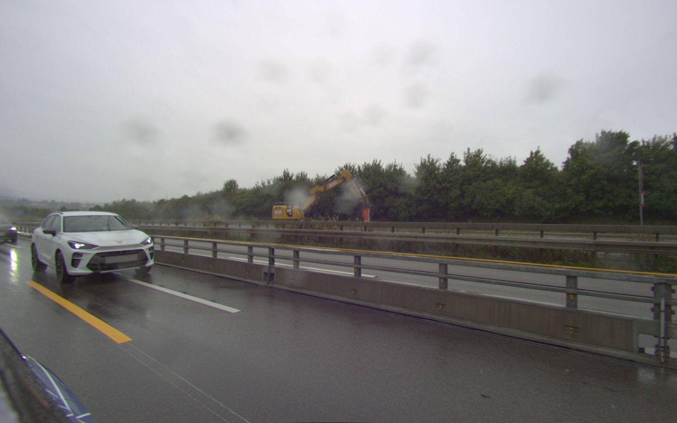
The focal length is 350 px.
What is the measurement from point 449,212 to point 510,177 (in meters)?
6.73

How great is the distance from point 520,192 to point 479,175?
4955 millimetres

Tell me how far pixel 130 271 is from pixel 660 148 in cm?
3698

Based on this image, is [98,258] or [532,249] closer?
[98,258]

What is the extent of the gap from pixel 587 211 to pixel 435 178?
14.4 metres

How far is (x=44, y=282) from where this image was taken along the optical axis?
812 cm

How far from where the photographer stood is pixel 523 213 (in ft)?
107

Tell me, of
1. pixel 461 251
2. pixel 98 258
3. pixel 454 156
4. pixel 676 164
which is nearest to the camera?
pixel 98 258

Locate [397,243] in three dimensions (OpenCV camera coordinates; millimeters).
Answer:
(2633, 1302, 14377)

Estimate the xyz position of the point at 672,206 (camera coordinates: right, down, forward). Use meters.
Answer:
(25.02, -0.27, 25.96)

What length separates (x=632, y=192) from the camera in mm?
28366

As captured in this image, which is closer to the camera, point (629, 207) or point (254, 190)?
point (629, 207)

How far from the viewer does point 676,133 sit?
89.7 feet

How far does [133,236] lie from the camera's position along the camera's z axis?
877 cm

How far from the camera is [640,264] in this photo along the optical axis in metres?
9.66

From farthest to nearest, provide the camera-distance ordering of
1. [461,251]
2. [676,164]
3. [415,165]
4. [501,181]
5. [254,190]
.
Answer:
1. [254,190]
2. [415,165]
3. [501,181]
4. [676,164]
5. [461,251]

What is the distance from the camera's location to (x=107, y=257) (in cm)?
829

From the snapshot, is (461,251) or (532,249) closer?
(532,249)

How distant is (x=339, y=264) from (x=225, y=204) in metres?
57.6

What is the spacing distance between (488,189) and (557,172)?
782 centimetres

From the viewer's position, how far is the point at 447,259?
11117 mm

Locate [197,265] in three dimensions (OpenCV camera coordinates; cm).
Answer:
(-350, 139, 908)

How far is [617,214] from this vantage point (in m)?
29.4
